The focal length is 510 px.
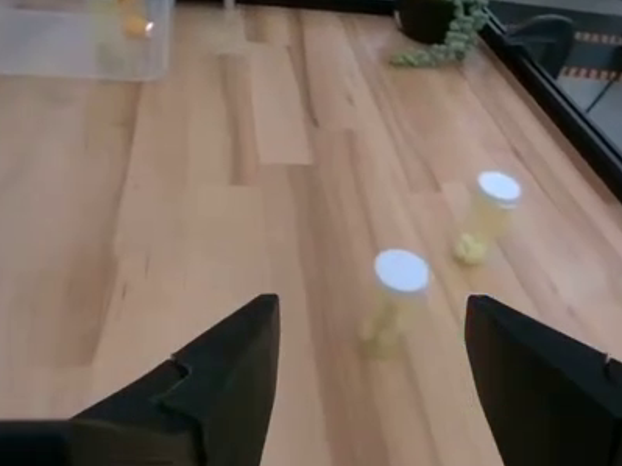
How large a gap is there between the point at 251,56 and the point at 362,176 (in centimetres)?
20.1

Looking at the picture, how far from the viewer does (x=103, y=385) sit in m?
0.25

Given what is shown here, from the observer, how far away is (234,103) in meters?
0.44

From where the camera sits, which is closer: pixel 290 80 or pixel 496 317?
pixel 496 317

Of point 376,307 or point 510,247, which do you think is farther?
point 510,247

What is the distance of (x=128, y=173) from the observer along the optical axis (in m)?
0.36

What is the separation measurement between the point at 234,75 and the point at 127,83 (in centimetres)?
9.5

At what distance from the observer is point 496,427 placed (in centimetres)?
9.1

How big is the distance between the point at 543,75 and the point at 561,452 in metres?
0.54

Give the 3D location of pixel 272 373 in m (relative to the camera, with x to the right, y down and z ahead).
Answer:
(-0.007, 0.026, 0.096)

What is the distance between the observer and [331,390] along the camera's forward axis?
0.26 meters

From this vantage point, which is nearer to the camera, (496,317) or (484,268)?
(496,317)

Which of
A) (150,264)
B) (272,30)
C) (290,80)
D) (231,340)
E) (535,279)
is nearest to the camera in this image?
(231,340)

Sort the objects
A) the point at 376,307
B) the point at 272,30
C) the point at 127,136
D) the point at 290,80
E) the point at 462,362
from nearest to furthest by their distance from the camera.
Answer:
the point at 376,307 < the point at 462,362 < the point at 127,136 < the point at 290,80 < the point at 272,30

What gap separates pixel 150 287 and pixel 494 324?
9.35 inches

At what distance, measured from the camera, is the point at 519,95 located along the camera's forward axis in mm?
522

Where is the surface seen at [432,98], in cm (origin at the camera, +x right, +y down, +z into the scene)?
(12.0, -13.2, 49.2)

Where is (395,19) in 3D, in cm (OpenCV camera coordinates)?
(10.5, -26.6, 62.2)

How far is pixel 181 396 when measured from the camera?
6.4 cm

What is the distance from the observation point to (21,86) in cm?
41.7

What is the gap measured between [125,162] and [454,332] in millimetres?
252

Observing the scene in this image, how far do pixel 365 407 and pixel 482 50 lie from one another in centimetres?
48.8

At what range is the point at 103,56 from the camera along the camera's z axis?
1.396 ft
